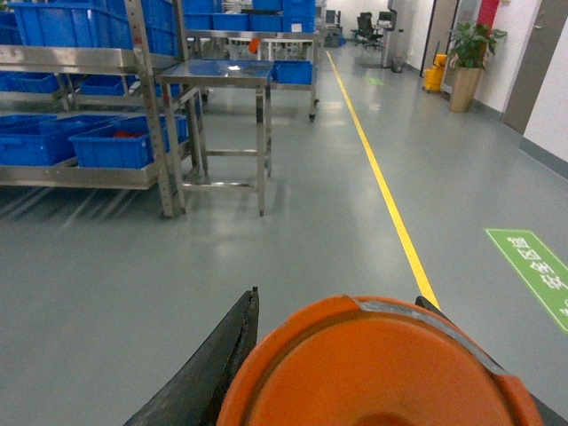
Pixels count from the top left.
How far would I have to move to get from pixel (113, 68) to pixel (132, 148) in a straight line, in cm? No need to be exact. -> ~37 cm
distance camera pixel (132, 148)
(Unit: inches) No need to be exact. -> ~69 in
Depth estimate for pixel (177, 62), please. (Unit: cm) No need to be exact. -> ~212 cm
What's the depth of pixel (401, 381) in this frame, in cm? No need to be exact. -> ~6 cm
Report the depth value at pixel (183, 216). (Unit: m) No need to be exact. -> ~2.10 m
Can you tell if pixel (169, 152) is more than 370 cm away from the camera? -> no
